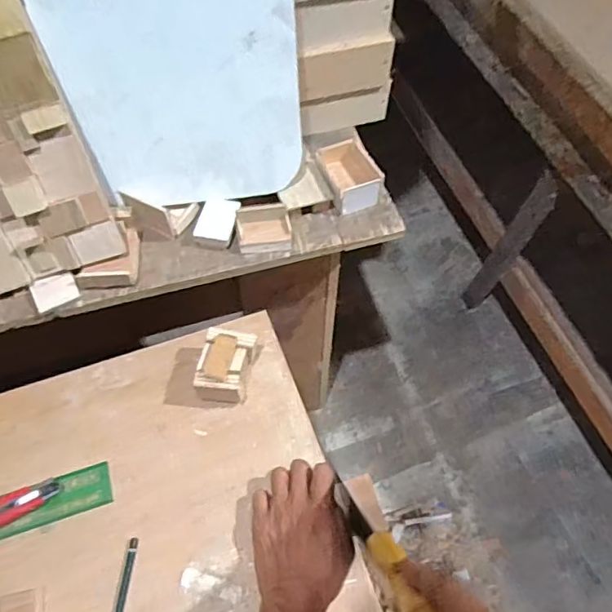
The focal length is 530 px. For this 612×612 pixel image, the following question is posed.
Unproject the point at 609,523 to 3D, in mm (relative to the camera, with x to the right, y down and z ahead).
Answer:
(757, 543, 1311)

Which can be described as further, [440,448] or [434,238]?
[434,238]

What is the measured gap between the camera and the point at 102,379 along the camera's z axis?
631 millimetres

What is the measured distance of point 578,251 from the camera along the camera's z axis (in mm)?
1662

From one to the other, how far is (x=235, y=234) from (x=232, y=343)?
175mm

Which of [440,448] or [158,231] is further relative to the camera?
[440,448]

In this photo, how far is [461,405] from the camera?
1.451 m

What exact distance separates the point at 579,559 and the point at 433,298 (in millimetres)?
765

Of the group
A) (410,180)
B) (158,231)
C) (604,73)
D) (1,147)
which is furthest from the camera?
(410,180)

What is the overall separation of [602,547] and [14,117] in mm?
1487

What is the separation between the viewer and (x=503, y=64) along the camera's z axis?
1.229 m

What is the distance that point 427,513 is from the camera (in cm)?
127.9

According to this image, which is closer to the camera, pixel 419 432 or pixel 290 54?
pixel 290 54

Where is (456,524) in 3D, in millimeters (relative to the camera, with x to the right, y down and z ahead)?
(364, 527, 1269)

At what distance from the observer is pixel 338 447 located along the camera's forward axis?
53.95 inches

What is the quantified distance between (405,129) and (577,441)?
110.5 centimetres

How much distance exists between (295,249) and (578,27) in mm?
843

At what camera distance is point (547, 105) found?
3.672ft

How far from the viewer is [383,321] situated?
1.581m

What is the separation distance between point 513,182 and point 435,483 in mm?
1034

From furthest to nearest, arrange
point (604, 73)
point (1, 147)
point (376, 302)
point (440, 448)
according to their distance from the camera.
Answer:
point (376, 302) > point (440, 448) > point (604, 73) > point (1, 147)

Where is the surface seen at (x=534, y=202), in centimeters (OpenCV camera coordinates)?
(56.3, -25.5, 129.6)

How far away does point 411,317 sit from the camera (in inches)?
61.86
